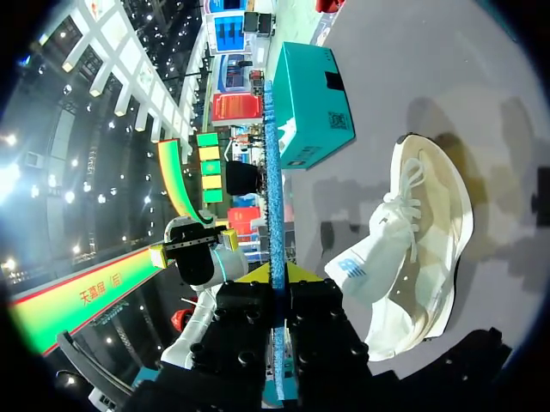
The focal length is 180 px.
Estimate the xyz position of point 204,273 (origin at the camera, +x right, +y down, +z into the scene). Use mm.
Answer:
(-129, 130, 276)

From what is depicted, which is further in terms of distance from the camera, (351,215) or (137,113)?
(137,113)

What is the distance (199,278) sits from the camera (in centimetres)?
27.2

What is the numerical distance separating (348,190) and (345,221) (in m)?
0.08

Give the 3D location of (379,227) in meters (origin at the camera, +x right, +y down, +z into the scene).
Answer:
(0.104, 0.031, 0.167)

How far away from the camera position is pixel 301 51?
359mm

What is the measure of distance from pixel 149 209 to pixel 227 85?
577.6cm

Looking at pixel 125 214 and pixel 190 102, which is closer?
pixel 125 214

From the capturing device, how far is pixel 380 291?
0.419 feet

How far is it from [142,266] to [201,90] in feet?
25.89

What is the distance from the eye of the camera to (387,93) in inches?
9.36

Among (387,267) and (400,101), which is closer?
(387,267)

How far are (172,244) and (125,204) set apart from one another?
21.292 ft

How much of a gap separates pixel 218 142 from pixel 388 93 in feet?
24.93

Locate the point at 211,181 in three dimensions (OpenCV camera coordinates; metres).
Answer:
(-2.705, -0.653, 6.993)

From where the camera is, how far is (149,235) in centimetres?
561.8

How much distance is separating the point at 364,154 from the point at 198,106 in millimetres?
8892

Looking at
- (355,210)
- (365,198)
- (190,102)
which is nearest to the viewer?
(365,198)

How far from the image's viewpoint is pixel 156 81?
4.88 meters

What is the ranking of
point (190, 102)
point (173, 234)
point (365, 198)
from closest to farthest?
1. point (173, 234)
2. point (365, 198)
3. point (190, 102)

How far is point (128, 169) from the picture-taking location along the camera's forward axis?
4.57 metres

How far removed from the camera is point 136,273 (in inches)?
165.85

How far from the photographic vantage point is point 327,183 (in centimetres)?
53.5
